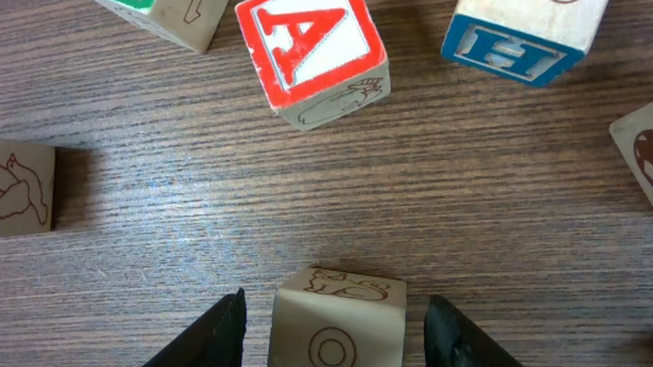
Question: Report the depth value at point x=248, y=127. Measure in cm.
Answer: The depth is 13.0 cm.

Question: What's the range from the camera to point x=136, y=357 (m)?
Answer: About 0.135 m.

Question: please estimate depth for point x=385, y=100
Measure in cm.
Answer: About 12.2 cm.

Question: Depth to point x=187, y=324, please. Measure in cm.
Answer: About 13.2 cm.

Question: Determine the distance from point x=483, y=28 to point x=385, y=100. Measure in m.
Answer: It comes to 0.038 m.

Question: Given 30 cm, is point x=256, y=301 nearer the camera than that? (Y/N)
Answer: Y

